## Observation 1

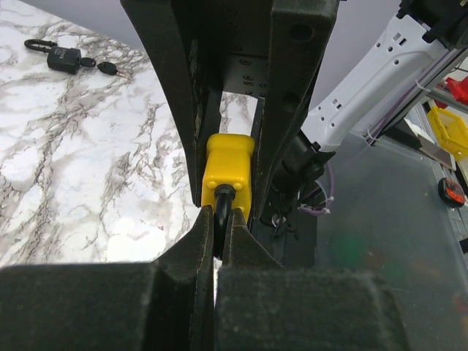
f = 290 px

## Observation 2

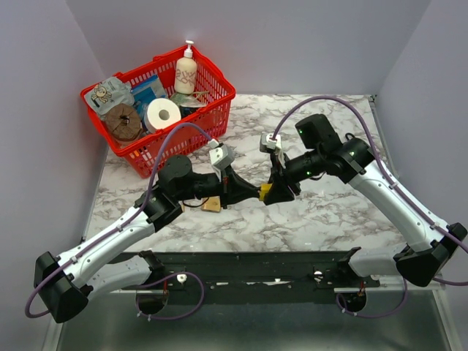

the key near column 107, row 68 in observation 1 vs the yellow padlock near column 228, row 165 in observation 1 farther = The key
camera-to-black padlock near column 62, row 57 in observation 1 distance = 54.0 centimeters
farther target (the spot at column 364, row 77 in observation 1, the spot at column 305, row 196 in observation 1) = The spot at column 305, row 196 in observation 1
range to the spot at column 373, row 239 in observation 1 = 57.5 centimeters
